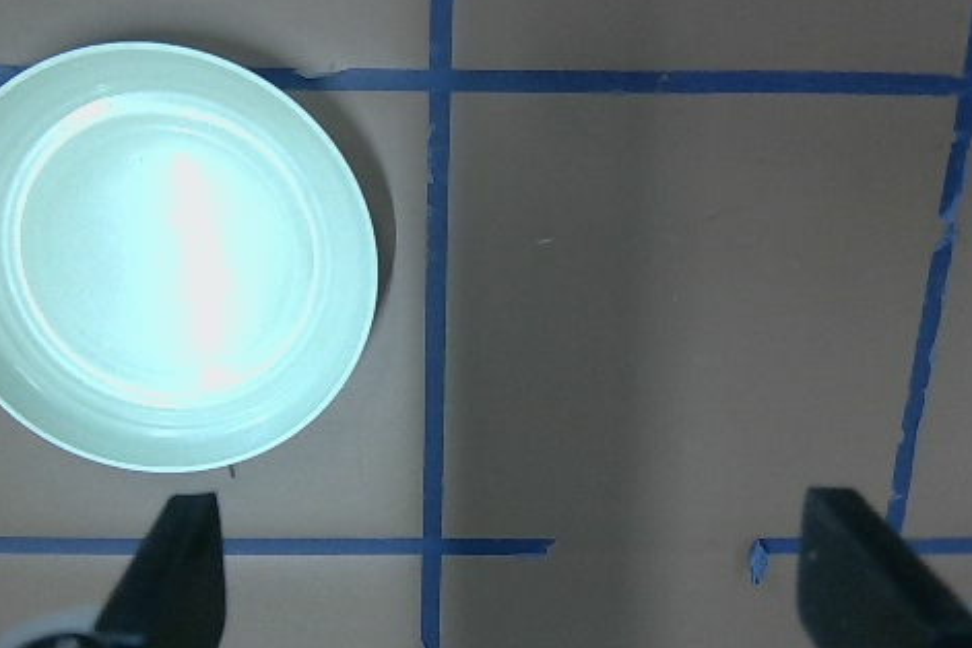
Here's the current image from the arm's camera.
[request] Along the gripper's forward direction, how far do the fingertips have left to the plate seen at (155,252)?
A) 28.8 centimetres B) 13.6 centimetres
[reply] A
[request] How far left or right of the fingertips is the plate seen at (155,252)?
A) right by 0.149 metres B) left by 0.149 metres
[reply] B
